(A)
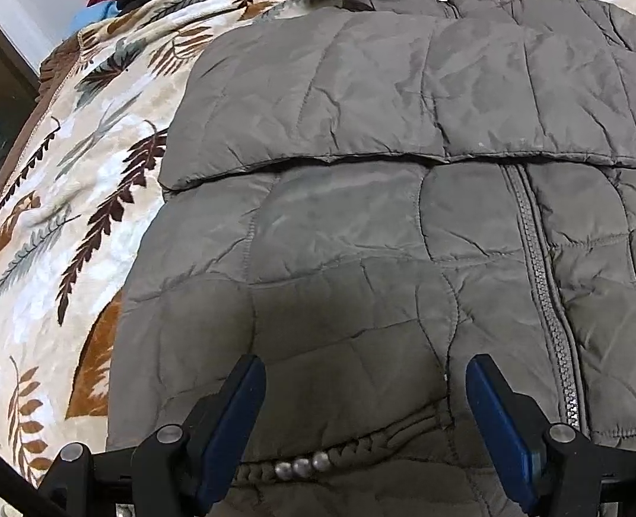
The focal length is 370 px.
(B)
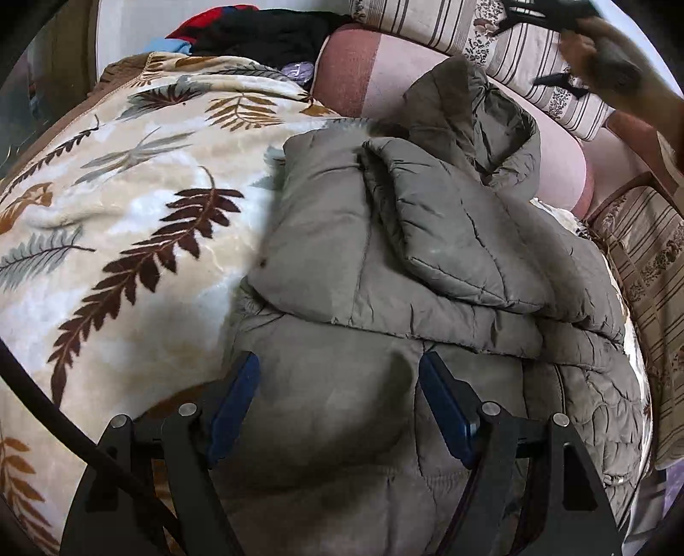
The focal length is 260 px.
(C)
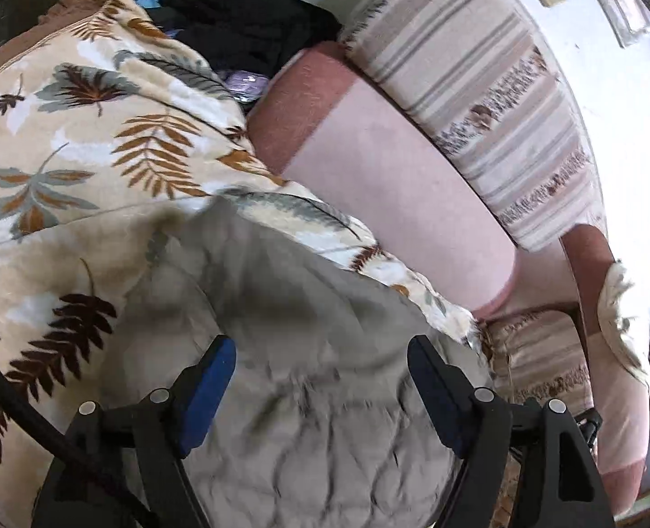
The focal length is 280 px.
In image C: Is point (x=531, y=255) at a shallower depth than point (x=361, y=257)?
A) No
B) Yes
A
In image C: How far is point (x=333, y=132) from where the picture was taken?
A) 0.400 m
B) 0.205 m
A
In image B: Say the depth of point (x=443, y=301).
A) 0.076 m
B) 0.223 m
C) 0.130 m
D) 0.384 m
C
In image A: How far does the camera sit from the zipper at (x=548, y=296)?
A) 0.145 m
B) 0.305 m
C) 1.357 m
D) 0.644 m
A
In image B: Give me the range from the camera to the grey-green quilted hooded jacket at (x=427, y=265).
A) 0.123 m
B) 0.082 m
A
